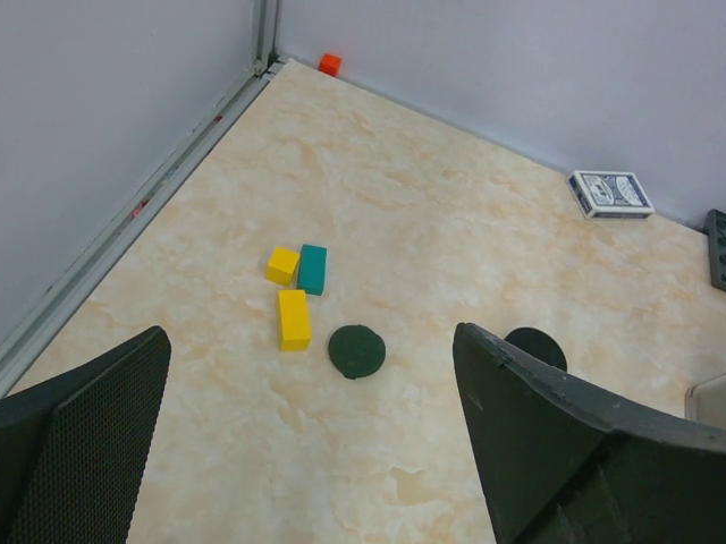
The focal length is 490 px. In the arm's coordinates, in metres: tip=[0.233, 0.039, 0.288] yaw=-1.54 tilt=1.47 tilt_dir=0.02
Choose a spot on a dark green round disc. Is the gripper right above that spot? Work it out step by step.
Dark green round disc: pixel (357, 348)
Spot straight below the gripper: (249, 499)
Error right in the image ≈ 0.089 m
Error up in the image ≈ 0.129 m
Image right, in the arm's axes = (cos(yaw), sin(yaw)) = (cos(-1.54), sin(-1.54)) = (0.031, -1.000)
Image up, in the arm's axes = (-sin(yaw), cos(yaw)) = (1.000, 0.031)
Move = error right × image right + error up × image up = 0.089 × (0.031, -1.000) + 0.129 × (1.000, 0.031) = (0.132, -0.085) m
Goal = tip + move = (0.233, 0.039) + (0.132, -0.085) = (0.365, -0.046) m
Length of the move = √(0.132² + (-0.085)²) = 0.157 m
Lined up (within 0.02 m)? 0.157 ≥ 0.02, so no
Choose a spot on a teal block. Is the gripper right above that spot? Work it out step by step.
Teal block: pixel (311, 278)
Spot straight below the gripper: (249, 499)
Error right in the image ≈ 0.044 m
Error up in the image ≈ 0.197 m
Image right, in the arm's axes = (cos(yaw), sin(yaw)) = (cos(-1.54), sin(-1.54)) = (0.031, -1.000)
Image up, in the arm's axes = (-sin(yaw), cos(yaw)) = (1.000, 0.031)
Move = error right × image right + error up × image up = 0.044 × (0.031, -1.000) + 0.197 × (1.000, 0.031) = (0.198, -0.038) m
Goal = tip + move = (0.233, 0.039) + (0.198, -0.038) = (0.431, 0.001) m
Length of the move = √(0.198² + (-0.038)²) = 0.202 m
Lined up (within 0.02 m)? 0.202 ≥ 0.02, so no
